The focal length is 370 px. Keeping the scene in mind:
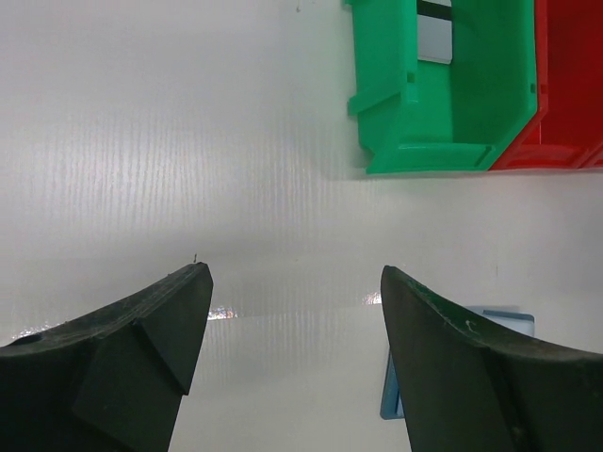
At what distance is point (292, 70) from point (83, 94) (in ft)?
0.487

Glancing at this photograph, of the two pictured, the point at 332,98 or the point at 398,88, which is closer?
the point at 398,88

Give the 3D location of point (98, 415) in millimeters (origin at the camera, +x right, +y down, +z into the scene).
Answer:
(-40, 36, 71)

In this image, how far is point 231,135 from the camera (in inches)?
10.70

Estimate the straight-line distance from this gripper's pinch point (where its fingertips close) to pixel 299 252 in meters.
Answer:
0.144

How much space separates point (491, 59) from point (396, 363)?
0.285 m

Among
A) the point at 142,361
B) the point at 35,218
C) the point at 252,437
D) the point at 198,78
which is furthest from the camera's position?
the point at 252,437

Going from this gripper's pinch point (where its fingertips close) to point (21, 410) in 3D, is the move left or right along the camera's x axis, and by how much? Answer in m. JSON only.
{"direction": "left", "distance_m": 0.039}

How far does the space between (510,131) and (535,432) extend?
293mm

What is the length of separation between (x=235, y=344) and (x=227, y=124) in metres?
0.163

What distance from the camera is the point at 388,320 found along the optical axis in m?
0.132

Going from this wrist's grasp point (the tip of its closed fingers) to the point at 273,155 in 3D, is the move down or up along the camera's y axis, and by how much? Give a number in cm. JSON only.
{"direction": "up", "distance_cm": 7.3}

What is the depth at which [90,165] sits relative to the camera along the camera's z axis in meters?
0.239

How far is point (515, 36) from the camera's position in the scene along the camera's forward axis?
279 millimetres

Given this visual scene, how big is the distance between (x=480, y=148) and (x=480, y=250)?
11.3 cm

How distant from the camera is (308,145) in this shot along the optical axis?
29.4 cm

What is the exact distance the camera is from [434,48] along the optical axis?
0.326 meters

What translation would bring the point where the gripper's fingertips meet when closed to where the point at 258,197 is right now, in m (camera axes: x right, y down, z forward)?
(-0.031, -0.041, 0.131)

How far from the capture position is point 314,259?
299mm

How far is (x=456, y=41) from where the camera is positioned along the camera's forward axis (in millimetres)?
330

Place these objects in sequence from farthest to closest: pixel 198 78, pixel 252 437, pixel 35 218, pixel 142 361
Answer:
pixel 252 437 → pixel 198 78 → pixel 35 218 → pixel 142 361

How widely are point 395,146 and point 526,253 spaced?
0.743 feet

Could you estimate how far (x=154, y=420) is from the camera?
0.096 m

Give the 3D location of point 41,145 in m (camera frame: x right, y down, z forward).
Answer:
(-0.165, -0.053, 0.229)

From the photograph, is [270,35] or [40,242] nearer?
[40,242]

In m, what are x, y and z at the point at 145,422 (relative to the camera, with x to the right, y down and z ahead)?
(-0.040, 0.048, 0.091)

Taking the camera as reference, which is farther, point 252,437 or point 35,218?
point 252,437
